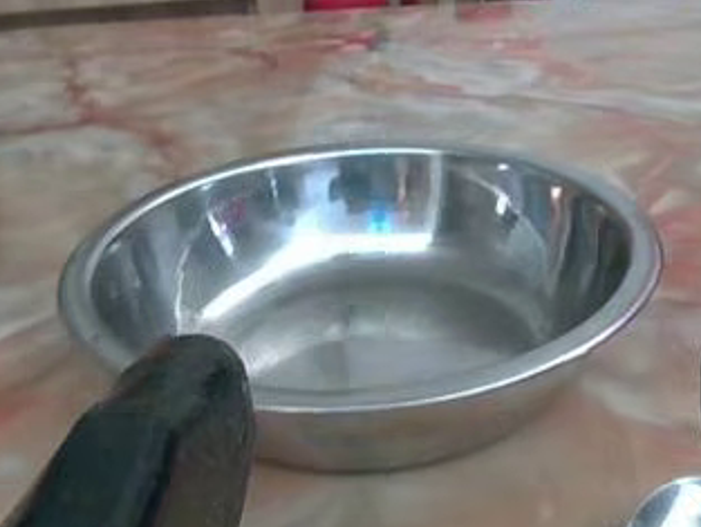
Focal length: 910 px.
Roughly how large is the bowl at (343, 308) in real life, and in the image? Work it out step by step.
Physical size: about 15.6 cm
Edges: (61, 308), (641, 308)
Size in the image = 641 - 61 = 580 px
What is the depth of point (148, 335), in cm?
27.4
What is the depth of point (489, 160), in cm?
31.5
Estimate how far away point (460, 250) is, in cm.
31.2
